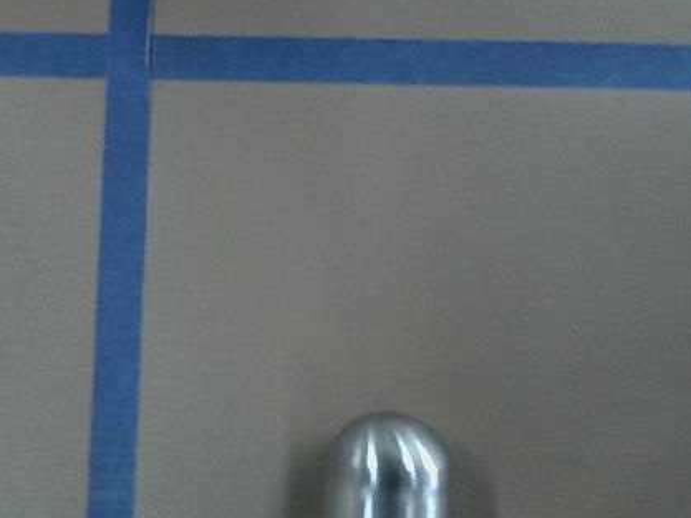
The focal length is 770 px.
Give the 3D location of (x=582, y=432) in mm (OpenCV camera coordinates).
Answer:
(48, 35, 158)

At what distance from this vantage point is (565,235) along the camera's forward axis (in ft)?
0.526

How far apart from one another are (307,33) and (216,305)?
0.060 m

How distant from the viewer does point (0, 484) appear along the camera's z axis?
0.515 feet

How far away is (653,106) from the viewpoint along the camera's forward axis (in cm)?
16.2

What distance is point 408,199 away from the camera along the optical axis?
0.161m

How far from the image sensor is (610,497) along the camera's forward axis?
157 mm

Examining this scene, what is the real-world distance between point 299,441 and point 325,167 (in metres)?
0.057

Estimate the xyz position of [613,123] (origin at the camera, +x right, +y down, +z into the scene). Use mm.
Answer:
(55, -28, 162)

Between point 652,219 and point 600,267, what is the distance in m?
0.014

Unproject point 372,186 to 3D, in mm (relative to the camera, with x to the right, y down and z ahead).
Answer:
(5, -15, 161)

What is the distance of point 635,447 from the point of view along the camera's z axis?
158 millimetres

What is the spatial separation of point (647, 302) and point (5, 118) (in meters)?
0.139

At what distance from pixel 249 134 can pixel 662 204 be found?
0.283 feet

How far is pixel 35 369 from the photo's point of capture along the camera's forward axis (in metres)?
0.158

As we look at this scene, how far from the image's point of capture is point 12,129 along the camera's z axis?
161 mm

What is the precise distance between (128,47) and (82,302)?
0.180 feet

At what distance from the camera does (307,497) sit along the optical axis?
6.19 inches
